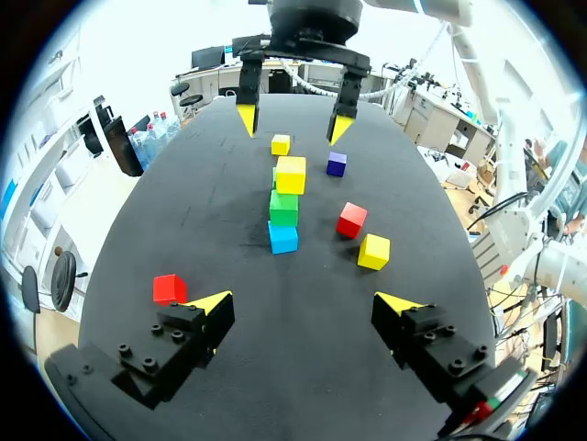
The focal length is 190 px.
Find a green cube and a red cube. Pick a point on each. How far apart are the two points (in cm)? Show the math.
Green cube: pixel (282, 204), depth ≈ 20.4 cm
Red cube: pixel (351, 220), depth ≈ 23.6 cm
Difference across the image ≈ 8.5 cm
Depth difference = 23.6 − 20.4 = 3.2 cm
Straight-line distance = √(difference across the image² + depth difference²) = √(8.5² + 3.2²) = 9.1 cm
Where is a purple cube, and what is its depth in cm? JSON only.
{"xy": [337, 160], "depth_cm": 31.0}
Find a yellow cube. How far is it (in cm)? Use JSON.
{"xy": [376, 248], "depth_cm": 21.3}
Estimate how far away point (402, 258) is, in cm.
24.0
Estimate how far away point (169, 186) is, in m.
0.296
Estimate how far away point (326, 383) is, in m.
0.146
